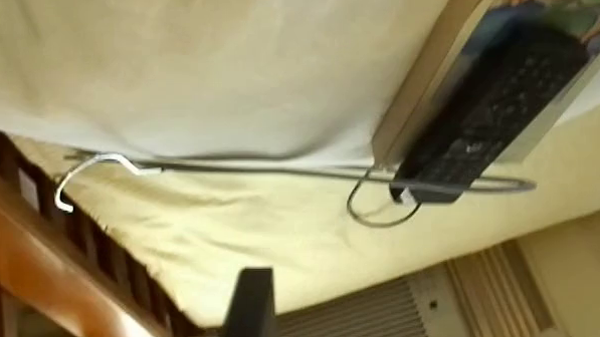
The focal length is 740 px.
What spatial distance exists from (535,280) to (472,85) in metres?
1.032

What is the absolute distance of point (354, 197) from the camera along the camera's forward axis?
3.259ft

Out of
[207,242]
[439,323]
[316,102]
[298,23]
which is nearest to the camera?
[298,23]

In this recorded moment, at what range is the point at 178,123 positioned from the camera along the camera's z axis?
0.451 m

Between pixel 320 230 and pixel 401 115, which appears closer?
pixel 401 115

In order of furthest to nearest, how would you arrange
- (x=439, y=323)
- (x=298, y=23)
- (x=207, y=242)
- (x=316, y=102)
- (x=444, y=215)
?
1. (x=439, y=323)
2. (x=444, y=215)
3. (x=207, y=242)
4. (x=316, y=102)
5. (x=298, y=23)

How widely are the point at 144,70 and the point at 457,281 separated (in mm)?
1098

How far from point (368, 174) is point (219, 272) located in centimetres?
54.5

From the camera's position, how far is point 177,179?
0.827 m

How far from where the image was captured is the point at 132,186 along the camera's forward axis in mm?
810

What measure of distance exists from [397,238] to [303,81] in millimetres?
770

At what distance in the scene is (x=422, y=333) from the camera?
1.361m

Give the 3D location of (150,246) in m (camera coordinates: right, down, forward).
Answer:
(-0.187, 0.098, 0.935)

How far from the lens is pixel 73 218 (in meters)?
0.799

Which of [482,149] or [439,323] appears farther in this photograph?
[439,323]

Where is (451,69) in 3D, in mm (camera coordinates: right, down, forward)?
(90, -59, 434)

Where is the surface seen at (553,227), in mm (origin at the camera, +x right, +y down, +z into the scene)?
(484, 112, 1379)

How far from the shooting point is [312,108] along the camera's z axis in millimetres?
460

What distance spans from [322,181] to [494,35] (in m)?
0.530

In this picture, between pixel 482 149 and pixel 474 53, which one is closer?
pixel 474 53

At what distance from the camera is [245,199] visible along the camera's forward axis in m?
0.908

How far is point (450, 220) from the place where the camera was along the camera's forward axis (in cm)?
118.3

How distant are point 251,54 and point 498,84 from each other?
0.482 feet
